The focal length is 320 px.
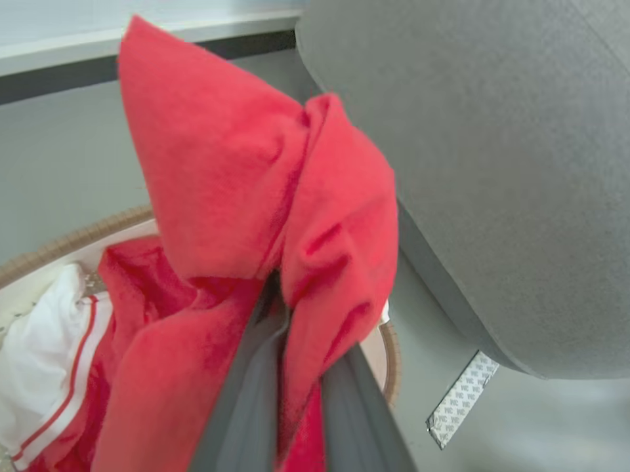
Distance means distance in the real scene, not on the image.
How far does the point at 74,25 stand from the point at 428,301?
1.944ft

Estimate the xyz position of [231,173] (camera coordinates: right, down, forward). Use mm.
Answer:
(-22, -17, 84)

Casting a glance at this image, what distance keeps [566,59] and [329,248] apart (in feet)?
0.987

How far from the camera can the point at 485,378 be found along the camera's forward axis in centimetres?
50.1

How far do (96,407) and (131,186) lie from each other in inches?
10.13

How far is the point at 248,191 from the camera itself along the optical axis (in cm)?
8.5

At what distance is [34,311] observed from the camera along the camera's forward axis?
0.199m

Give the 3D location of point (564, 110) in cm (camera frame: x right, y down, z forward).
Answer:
(19.8, -10.0, 26.6)

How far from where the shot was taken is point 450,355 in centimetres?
49.4

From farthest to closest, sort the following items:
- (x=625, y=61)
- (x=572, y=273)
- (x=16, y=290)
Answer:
(x=572, y=273)
(x=625, y=61)
(x=16, y=290)

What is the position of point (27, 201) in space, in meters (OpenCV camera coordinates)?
(-0.313, -0.039, 0.317)

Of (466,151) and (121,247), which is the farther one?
(466,151)

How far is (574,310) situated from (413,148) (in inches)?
8.73

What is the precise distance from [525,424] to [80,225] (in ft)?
2.265

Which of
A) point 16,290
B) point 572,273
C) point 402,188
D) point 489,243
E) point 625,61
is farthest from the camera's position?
point 402,188

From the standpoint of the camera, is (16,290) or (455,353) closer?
(16,290)

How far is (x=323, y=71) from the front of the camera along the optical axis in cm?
40.8

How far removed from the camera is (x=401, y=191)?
396mm

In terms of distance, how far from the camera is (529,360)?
1.216ft

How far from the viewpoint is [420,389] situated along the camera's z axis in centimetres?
44.8

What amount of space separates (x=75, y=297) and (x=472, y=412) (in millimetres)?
525

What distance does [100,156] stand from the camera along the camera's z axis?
0.373m
